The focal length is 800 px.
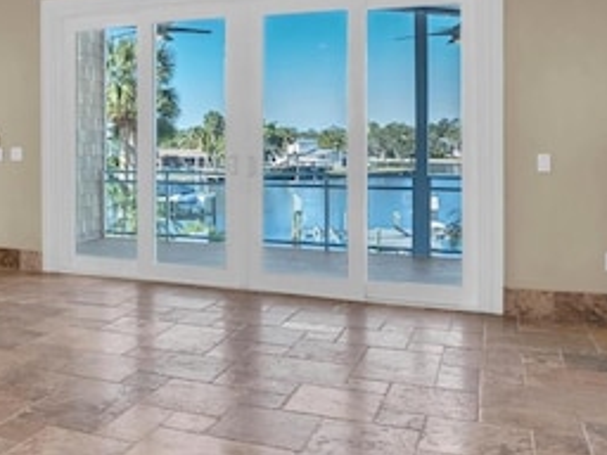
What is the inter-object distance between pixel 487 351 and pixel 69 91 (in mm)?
3889

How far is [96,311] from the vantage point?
5.27 m

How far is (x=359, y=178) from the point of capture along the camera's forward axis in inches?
231

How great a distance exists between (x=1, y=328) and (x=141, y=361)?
1127mm

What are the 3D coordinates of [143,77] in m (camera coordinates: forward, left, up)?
(6.30, 1.29, 1.22)

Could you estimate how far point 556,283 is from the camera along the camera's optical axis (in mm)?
5678

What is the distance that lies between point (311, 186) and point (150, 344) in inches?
79.3

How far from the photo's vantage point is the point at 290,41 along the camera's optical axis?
594cm

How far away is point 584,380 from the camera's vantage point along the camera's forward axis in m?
4.27

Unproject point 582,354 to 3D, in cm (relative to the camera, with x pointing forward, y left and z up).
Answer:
(478, -143, -65)

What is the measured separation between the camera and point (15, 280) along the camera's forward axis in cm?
626

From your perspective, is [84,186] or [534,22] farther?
[84,186]

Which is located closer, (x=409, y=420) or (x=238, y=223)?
(x=409, y=420)

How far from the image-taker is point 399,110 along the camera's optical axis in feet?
18.9

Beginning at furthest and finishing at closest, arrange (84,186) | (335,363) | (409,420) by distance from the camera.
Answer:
(84,186)
(335,363)
(409,420)

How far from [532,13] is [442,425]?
306 cm

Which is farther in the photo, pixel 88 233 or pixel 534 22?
pixel 88 233

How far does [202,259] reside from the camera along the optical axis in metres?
6.37

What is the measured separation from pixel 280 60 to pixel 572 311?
2.55 m

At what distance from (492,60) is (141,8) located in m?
2.70

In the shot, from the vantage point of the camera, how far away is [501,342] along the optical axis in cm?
498

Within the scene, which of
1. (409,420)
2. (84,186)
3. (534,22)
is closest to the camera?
(409,420)

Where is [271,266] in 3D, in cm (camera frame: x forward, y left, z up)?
(620, 26, -28)
